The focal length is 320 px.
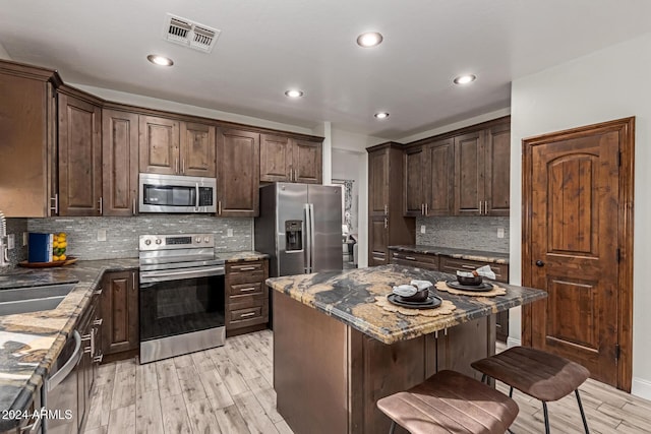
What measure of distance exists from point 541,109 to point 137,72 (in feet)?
12.2

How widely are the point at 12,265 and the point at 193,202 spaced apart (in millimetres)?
1538

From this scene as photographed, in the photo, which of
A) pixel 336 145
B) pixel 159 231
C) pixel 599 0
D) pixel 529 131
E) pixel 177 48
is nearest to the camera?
pixel 599 0

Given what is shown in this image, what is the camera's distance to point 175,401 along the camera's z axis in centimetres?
234

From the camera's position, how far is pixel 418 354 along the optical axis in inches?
67.8

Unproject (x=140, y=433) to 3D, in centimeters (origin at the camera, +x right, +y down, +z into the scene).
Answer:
(-116, 136, 199)

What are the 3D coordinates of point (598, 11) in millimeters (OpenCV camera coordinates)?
(1765, -1328, 2051)

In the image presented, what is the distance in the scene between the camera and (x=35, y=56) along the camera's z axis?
2.61m

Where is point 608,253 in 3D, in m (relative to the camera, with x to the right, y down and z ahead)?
(2.23, 0.29, 2.50)

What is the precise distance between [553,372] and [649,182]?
1.80 meters

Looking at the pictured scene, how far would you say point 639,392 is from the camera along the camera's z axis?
2.36m

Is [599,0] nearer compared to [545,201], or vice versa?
[599,0]

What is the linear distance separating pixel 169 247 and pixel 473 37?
3.41 m

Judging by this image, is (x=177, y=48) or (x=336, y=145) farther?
(x=336, y=145)

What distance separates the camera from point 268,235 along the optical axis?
12.6 feet

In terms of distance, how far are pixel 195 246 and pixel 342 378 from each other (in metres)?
2.60

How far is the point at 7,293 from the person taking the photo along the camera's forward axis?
77.8 inches

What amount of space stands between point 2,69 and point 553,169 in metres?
4.36

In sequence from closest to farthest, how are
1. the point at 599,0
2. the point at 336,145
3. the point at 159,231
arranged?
the point at 599,0 < the point at 159,231 < the point at 336,145

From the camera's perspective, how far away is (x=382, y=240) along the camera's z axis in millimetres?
4895

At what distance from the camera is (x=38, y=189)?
2.32m

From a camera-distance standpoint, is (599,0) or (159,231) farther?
(159,231)

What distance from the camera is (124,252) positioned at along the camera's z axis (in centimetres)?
347
